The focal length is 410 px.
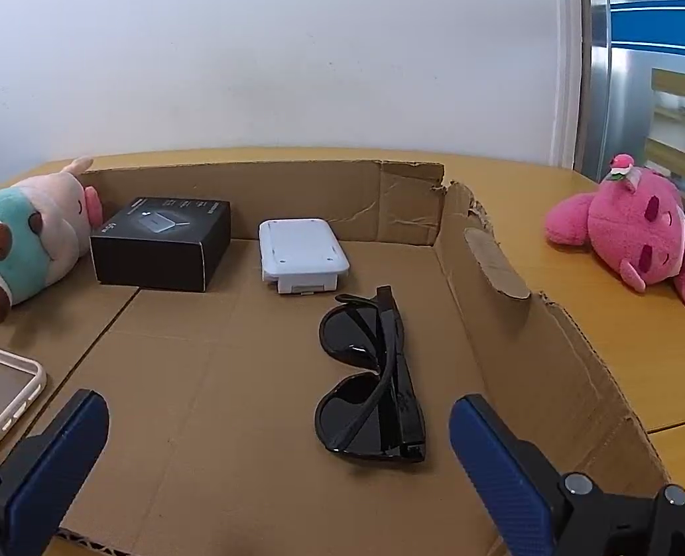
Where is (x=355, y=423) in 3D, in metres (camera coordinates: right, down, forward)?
(0.007, 0.067, 0.181)

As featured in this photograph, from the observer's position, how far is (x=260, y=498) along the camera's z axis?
0.160 metres

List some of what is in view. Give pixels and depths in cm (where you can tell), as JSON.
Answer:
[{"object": "table", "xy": [672, 343]}, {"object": "cardboard box", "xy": [493, 270], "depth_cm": 21.4}, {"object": "sunglasses", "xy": [371, 376]}]

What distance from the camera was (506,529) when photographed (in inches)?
2.87

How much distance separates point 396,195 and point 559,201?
1.338ft

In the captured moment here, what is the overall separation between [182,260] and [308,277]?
0.099 m

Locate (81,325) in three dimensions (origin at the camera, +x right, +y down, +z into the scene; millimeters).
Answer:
(-191, 36, 257)

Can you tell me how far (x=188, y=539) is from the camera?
13.6cm

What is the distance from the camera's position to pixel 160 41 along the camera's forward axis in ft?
2.481

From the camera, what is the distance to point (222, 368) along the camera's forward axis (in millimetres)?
235

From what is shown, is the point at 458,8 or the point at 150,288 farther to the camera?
the point at 458,8

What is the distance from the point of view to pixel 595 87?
2.631 ft

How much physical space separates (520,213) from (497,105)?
1.483 ft

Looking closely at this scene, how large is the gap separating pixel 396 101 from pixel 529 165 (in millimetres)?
349

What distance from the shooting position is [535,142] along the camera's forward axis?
0.904 metres

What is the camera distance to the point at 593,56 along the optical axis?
76.6 cm

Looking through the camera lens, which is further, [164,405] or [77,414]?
[164,405]

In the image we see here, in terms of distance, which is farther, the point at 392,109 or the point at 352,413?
the point at 392,109
